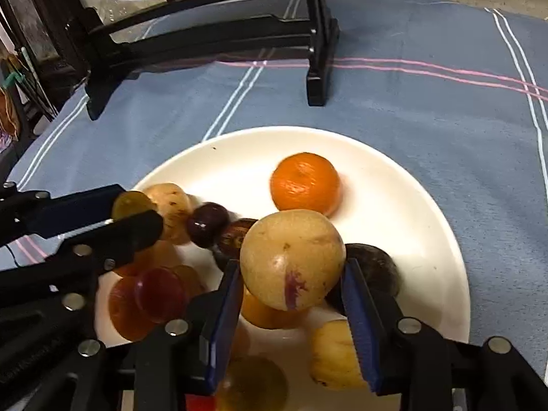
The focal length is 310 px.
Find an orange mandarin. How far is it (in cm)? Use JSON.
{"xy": [305, 184], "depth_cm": 18.6}
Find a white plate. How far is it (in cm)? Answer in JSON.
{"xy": [439, 234], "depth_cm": 16.1}
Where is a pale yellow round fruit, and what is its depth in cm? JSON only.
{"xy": [292, 259], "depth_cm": 10.2}
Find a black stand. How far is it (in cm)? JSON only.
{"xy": [219, 28], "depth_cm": 32.0}
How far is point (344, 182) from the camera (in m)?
0.21
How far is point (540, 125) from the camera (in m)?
0.20
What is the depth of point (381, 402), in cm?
13.1
